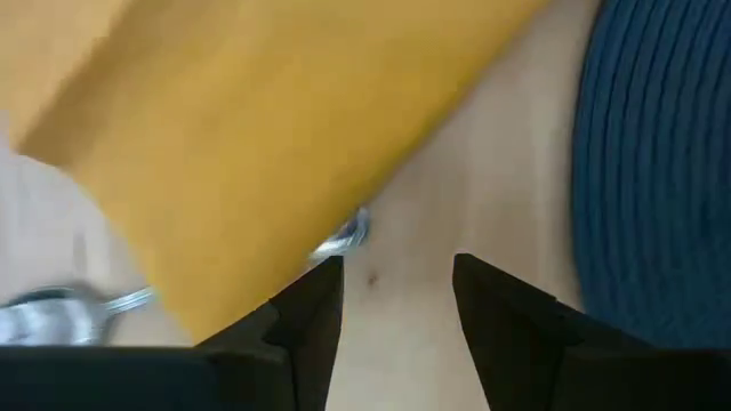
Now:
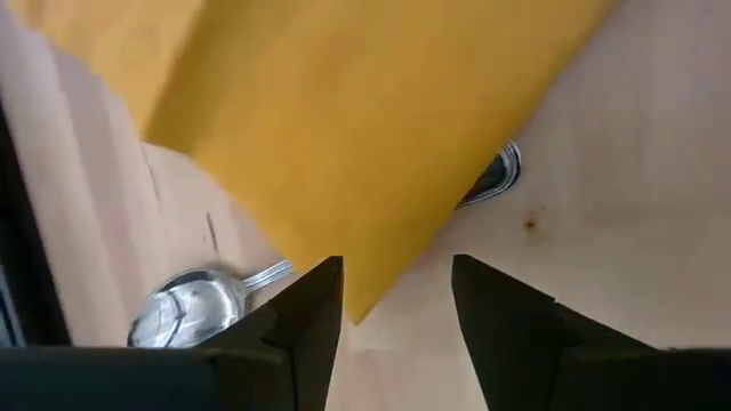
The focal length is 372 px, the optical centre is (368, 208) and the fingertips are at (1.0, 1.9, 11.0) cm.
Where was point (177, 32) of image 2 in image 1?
[74, 55]
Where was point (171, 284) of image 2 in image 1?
[18, 301]
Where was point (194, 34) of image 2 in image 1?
[89, 65]
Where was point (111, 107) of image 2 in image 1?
out of view
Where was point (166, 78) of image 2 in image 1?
[53, 94]
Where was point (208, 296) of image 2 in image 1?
[62, 316]
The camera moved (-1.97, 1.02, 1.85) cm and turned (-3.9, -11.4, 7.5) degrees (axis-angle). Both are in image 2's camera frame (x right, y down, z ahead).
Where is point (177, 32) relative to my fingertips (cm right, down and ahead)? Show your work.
Same point in image 1: (74, 55)
Lens distortion: small
Without the rotation = (74, 55) rotated by (3.9, 11.4, -7.5) degrees = (157, 78)
Shift in y = 78 − 32 = 46 px
Pixels from centre = 78 − 208 = -130 px
Depth = (focal length × move down − pixels from centre × move ahead) / shift = (372 × 1.02 − (-130) × 1.85) / 46 = (379.44 − (-240.5)) / 46 = 619.94 / 46 = 13.5 cm
Right of the camera = (x − centre x) × depth / focal length = (177 − 368) × 13.5 / 372 = -6.9 cm
Down from the camera = (y − centre y) × depth / focal length = (32 − 208) × 13.5 / 372 = -6.4 cm
Offset = (right, down, depth) − fingertips = (-6.9, -6.4, 13.5) − (1.0, 1.9, 11.0) = (-7.9, -8.3, 2.5) cm
Between the fingers? no
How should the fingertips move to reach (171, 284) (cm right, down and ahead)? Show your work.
Same point in image 1: (18, 301)
Lens distortion: small, but the shift is too small to rely on once the turn is undone
Estimated depth ≈ 15.7 cm
Right of the camera = (x − centre x) × depth / focal length = (171 − 368) × 15.7 / 372 = -8.3 cm
Down from the camera = (y − centre y) × depth / focal length = (284 − 208) × 15.7 / 372 = 3.2 cm
Offset = (right, down, depth) − fingertips = (-8.3, 3.2, 15.7) − (1.0, 1.9, 11.0) = (-9.3, 1.3, 4.7) cm
Between the fingers? no
